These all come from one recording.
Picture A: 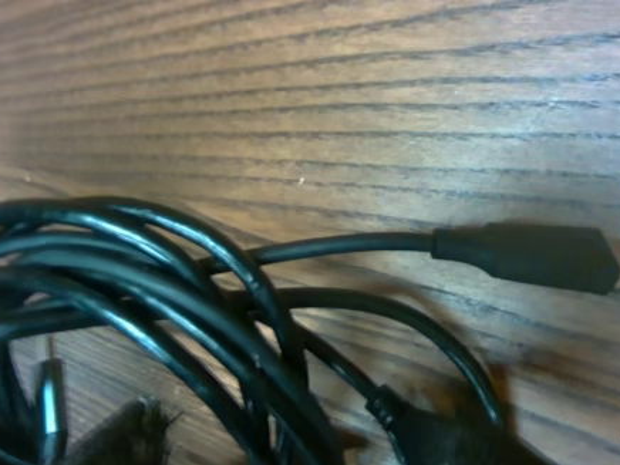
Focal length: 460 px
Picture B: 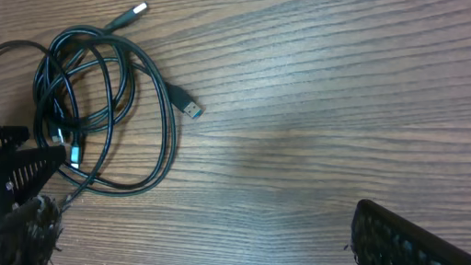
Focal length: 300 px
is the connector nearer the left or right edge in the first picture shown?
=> right
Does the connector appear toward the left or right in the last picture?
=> left
